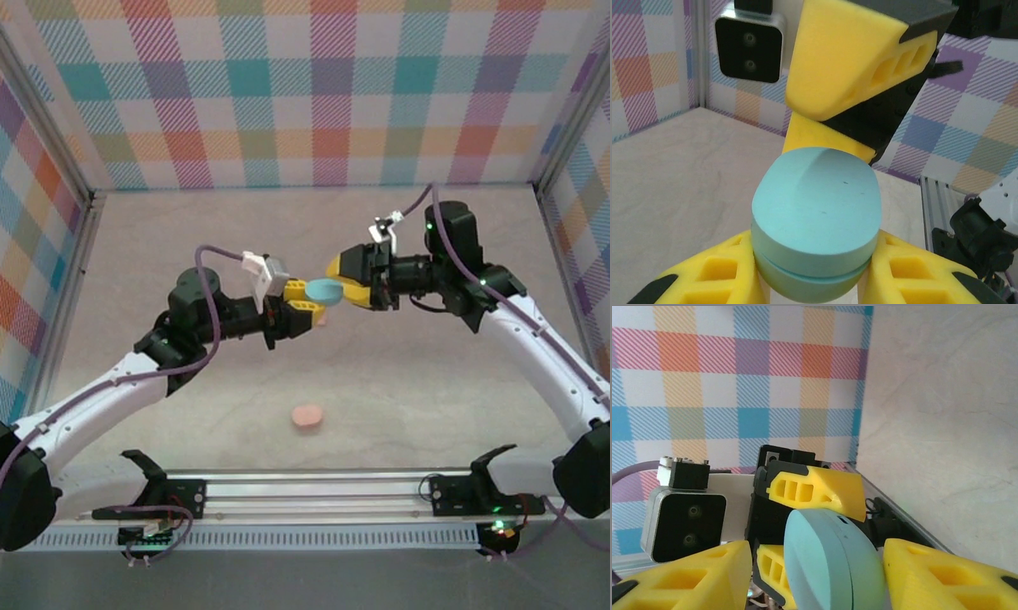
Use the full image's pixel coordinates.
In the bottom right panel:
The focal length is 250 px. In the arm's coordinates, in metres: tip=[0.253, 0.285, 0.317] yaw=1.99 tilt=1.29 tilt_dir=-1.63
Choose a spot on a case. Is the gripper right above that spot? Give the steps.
Case: at (834, 565)
Spot straight below the gripper: (816, 552)
Offset right in the image ≈ 0.010 m
Offset up in the image ≈ -0.001 m
Image right, in the arm's axes = (cos(yaw), sin(yaw)) = (cos(1.99), sin(1.99)) = (-0.407, 0.913)
Image up, in the arm's axes = (-sin(yaw), cos(yaw)) = (-0.913, -0.407)
Move = offset right × image right + offset up × image up = 0.010 × (-0.407, 0.913) + (-0.001) × (-0.913, -0.407) = (-0.003, 0.010) m
New position = tip + move = (0.253, 0.285) + (-0.003, 0.010) = (0.250, 0.295) m
Distance to move = √((-0.003)² + 0.010²) = 0.010 m
Lined up (within 0.02 m)? 0.010 < 0.02, so yes
